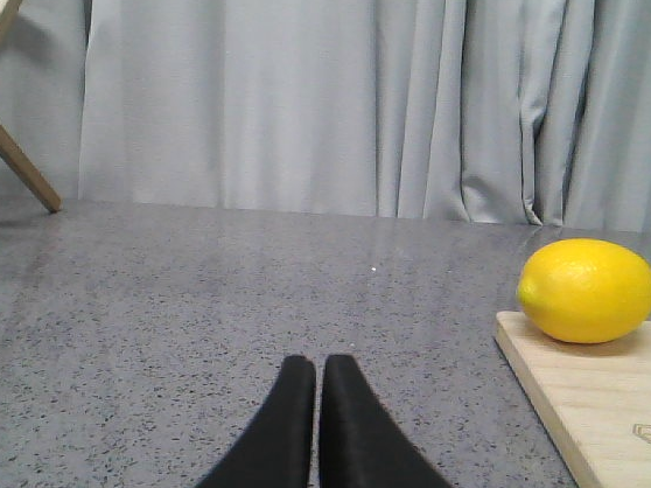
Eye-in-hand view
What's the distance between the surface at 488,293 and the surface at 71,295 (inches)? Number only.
13.2
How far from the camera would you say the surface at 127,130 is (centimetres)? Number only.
69.0
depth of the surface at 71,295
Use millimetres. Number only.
441
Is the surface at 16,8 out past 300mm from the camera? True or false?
true
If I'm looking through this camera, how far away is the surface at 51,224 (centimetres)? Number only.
61.0
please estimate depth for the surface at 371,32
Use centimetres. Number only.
66.7
